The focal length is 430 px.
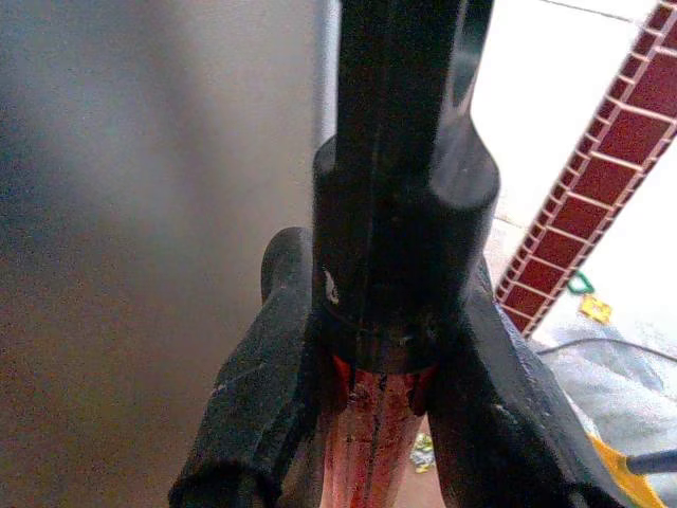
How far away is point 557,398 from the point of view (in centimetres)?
6.0

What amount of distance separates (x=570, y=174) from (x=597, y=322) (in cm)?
71.1

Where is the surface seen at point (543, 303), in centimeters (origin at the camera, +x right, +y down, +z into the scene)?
(26.0, 5.9, 53.4)

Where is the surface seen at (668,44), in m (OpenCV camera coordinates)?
(0.254, -0.163, 0.321)

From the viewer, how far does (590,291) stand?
104.2 centimetres

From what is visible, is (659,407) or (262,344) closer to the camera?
(262,344)

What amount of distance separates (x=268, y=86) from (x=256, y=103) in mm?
21

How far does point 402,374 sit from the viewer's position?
68 millimetres

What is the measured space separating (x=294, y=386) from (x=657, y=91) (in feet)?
1.375

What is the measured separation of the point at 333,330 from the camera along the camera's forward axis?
6.6cm

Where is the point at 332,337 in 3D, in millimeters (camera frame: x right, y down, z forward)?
(-1, 13, 67)

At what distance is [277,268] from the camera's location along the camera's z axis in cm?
9.3

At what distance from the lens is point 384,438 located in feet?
0.273

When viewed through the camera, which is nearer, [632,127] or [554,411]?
[554,411]

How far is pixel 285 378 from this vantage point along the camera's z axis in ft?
0.198

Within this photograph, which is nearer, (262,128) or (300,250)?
(300,250)

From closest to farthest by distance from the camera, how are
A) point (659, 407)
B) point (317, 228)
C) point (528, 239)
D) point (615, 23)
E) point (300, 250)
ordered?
point (317, 228)
point (300, 250)
point (615, 23)
point (528, 239)
point (659, 407)

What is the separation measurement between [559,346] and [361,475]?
97.4cm

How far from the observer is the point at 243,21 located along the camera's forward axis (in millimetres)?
315

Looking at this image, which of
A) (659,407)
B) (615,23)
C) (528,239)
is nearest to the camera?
(615,23)

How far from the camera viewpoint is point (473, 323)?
6.6 cm

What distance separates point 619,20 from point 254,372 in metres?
0.417
